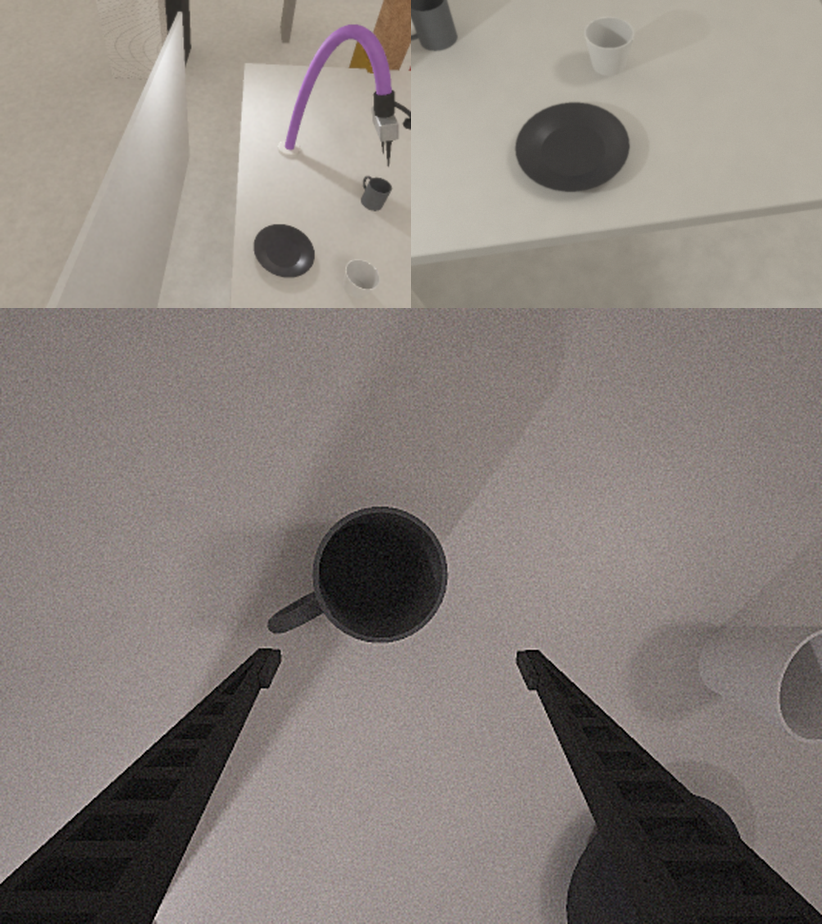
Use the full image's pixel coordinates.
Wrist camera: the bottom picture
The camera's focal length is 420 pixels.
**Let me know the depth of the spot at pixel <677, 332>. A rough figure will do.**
Roughly 339 millimeters

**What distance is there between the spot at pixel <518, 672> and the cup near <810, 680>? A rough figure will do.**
Roughly 251 millimeters

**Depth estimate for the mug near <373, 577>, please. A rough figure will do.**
Roughly 313 millimeters

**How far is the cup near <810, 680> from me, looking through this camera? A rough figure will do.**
Roughly 366 millimeters

